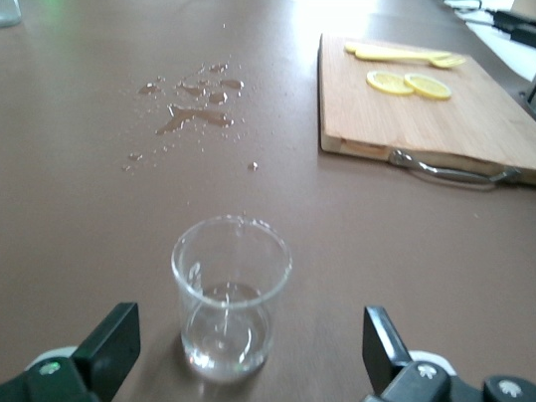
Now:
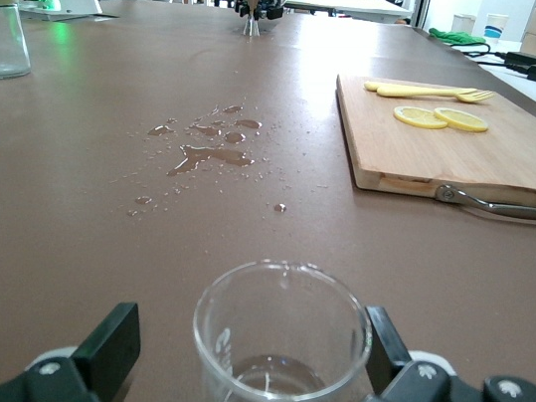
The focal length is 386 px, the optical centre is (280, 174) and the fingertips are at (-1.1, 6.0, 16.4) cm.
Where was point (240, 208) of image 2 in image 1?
[218, 166]
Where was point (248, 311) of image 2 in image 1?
[213, 252]
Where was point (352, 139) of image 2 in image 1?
[323, 104]
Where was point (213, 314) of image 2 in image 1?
[186, 253]
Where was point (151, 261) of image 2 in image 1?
[142, 210]
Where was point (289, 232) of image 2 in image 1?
[258, 188]
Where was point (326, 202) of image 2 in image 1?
[293, 162]
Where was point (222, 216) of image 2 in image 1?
[202, 173]
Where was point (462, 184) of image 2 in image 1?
[412, 151]
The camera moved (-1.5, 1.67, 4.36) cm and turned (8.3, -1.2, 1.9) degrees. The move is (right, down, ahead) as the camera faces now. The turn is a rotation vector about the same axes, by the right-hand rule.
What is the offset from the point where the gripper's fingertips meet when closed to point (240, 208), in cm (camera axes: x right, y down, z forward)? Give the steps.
In image 1: (218, 166)
Lens distortion: small
Without the rotation = (218, 166) rotated by (-8.3, 1.2, -1.9) degrees = (227, 224)
Parallax in y = 224 - 208 = 16 px
Pixels from centre = 224 - 174 = 50 px
Depth = (focal length * move down - pixels from centre * move ahead) / parallax = (386 * 1.67 - 50 * 4.36) / 16 = (644.62 - 218) / 16 = 426.62 / 16 = 26.7 cm
Right of the camera = (x - centre x) * depth / focal length = (240 - 280) * 26.7 / 386 = -2.8 cm
Down from the camera = (y - centre y) * depth / focal length = (208 - 174) * 26.7 / 386 = 2.4 cm
Offset = (right, down, depth) - fingertips = (-2.8, 2.4, 26.7) - (-1.1, 6.0, 16.4) = (-1.7, -3.6, 10.3) cm
Between the fingers? no
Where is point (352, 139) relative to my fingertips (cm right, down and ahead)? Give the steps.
In image 1: (323, 104)
Lens distortion: small
Without the rotation = (323, 104) rotated by (-8.3, 1.2, -1.9) degrees = (329, 159)
Parallax in x = 329 - 352 = -23 px
Pixels from centre = 329 - 280 = 49 px
Depth = (focal length * move right - pixels from centre * move ahead) / parallax = (386 * (-1.5) - 49 * 4.36) / (-23) = (-579 - 213.64) / (-23) = -792.64 / (-23) = 34.5 cm
Right of the camera = (x - centre x) * depth / focal length = (352 - 280) * 34.5 / 386 = 6.4 cm
Down from the camera = (y - centre y) * depth / focal length = (139 - 174) * 34.5 / 386 = -3.1 cm
Offset = (right, down, depth) - fingertips = (6.4, -3.1, 34.5) - (-1.1, 6.0, 16.4) = (7.5, -9.1, 18.1) cm
Between the fingers? no
